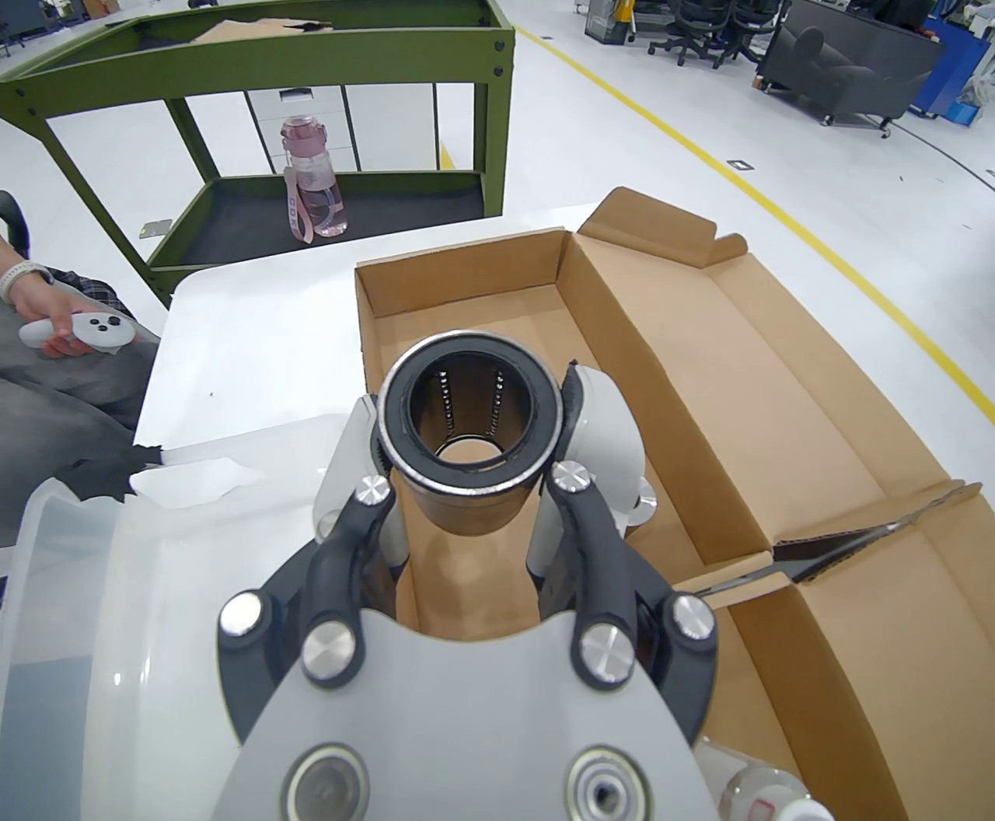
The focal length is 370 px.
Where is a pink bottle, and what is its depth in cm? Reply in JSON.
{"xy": [308, 175], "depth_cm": 68.9}
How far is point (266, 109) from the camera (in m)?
1.384
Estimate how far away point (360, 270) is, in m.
0.346
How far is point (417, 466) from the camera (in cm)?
10.0
